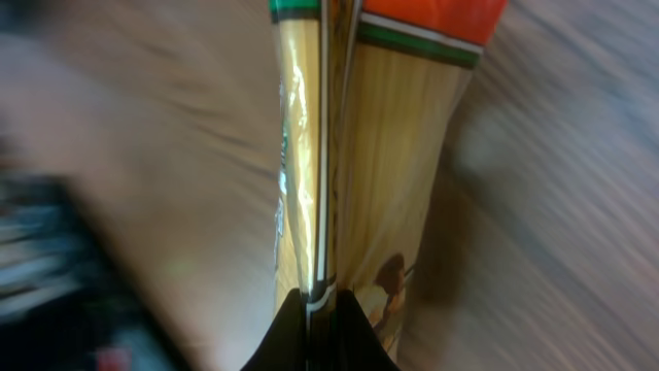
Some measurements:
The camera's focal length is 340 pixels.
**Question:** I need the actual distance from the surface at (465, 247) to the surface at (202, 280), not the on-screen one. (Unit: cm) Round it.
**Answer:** 23 centimetres

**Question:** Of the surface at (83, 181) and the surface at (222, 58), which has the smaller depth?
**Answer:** the surface at (222, 58)

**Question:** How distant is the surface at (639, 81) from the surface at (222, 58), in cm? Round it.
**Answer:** 24 centimetres

